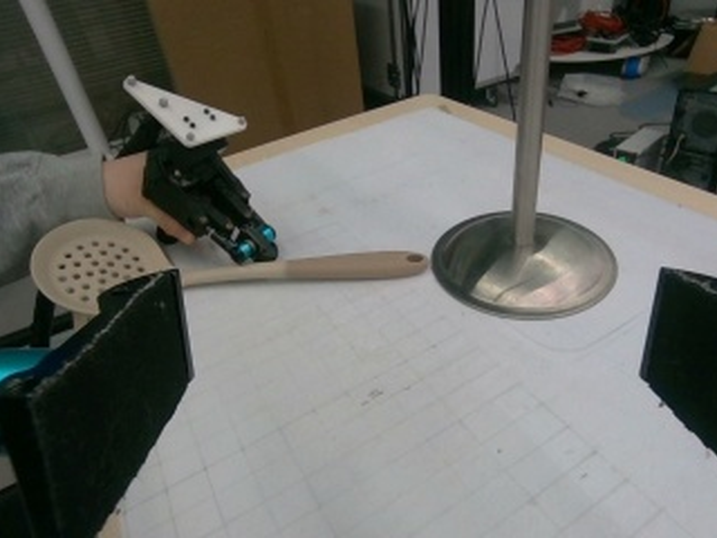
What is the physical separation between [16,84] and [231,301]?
266.5 cm

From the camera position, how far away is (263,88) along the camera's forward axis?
74.90 inches

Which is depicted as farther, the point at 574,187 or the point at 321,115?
the point at 321,115

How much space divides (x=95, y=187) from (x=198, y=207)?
101 millimetres

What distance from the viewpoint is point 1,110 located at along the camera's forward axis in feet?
7.840

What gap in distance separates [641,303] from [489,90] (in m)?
2.494

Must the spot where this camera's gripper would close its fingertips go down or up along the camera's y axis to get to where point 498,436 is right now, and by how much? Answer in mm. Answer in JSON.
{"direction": "down", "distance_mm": 89}

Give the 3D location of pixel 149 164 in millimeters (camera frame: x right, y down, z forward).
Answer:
(-176, -88, 409)

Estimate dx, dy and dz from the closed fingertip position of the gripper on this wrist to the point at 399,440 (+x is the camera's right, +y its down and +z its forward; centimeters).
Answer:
(1.4, 9.3, 17.1)

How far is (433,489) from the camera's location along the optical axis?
0.843 feet

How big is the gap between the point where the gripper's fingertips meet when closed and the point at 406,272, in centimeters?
29.1

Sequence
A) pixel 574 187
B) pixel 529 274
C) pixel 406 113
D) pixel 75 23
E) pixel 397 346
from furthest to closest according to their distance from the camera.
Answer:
1. pixel 75 23
2. pixel 406 113
3. pixel 574 187
4. pixel 529 274
5. pixel 397 346

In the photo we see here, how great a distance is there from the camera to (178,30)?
167.3 cm

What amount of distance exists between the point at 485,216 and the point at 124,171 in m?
0.329

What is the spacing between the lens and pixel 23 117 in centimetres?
244.1

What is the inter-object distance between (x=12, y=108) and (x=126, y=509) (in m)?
2.809

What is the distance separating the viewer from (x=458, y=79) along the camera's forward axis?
5.061 feet

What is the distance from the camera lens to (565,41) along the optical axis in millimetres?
2989

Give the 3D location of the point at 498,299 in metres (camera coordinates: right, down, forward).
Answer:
(0.105, 0.023, 0.363)

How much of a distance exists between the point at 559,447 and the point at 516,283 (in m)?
0.137

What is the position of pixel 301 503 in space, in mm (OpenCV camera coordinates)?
(-30, 125, 260)

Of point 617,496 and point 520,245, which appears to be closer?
point 617,496

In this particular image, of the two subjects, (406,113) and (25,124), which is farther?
(25,124)

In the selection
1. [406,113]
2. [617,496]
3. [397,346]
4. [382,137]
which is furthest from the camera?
[406,113]

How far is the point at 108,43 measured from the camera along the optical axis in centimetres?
240.2

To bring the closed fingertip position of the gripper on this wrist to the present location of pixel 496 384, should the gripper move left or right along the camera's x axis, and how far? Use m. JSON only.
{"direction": "right", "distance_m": 0.077}

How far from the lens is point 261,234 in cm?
42.8
